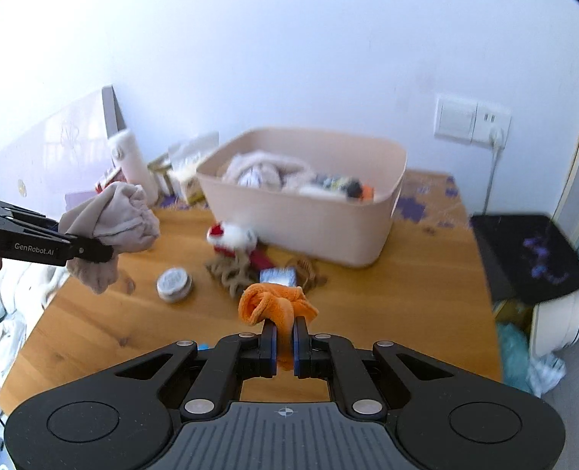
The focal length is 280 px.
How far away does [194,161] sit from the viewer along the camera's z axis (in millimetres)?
557

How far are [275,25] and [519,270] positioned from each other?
0.658 meters

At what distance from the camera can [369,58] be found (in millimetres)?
457

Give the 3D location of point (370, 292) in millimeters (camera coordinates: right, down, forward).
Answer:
(104, 72, 350)

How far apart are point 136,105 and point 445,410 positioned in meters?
0.836

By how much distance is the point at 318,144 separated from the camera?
0.491 m

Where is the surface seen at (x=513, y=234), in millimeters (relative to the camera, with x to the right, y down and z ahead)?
(477, -14, 471)

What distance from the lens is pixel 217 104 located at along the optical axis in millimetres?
597

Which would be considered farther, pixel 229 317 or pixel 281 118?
pixel 281 118

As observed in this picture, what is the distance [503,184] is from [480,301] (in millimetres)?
376

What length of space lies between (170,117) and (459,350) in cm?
75.7

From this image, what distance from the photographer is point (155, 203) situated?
0.601 meters

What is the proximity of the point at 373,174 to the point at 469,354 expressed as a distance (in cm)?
32.3

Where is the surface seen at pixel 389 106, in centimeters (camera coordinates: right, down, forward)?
(20.0, -26.2, 50.9)

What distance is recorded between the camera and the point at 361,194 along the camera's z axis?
0.401 meters

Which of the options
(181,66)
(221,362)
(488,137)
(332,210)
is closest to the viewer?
(221,362)

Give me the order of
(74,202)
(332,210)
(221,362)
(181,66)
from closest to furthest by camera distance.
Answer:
(221,362) < (332,210) < (181,66) < (74,202)

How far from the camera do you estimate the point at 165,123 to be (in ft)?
2.151

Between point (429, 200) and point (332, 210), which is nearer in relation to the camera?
point (332, 210)

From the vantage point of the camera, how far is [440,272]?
0.359 m

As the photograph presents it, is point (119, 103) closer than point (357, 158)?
No

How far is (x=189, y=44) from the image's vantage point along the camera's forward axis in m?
0.505

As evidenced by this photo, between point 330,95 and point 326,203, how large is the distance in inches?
13.00
